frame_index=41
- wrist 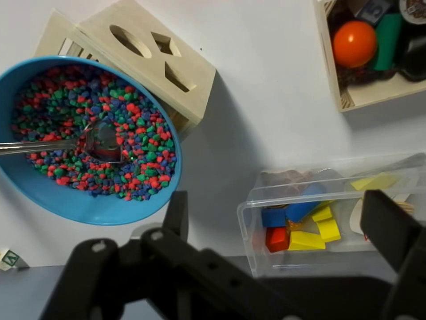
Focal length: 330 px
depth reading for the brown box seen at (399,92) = 14.8 inches
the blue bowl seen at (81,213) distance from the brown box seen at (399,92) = 15.0 inches
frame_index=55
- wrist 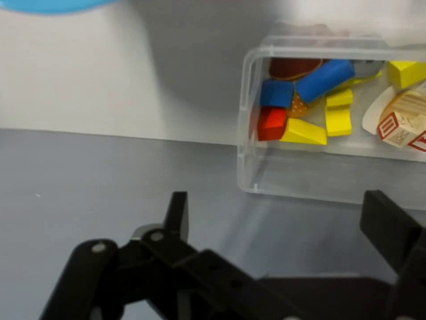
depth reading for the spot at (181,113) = 19.7 inches
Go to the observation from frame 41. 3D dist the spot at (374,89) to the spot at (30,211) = 25.8 inches
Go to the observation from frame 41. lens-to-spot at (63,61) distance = 10.0 inches
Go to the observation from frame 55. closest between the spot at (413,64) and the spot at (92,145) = The spot at (413,64)
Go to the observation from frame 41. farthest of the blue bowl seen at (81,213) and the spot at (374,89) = The spot at (374,89)
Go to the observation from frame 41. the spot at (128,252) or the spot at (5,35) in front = The spot at (128,252)
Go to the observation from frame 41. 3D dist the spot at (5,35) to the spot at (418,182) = 22.9 inches
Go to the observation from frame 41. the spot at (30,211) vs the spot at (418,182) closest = The spot at (418,182)
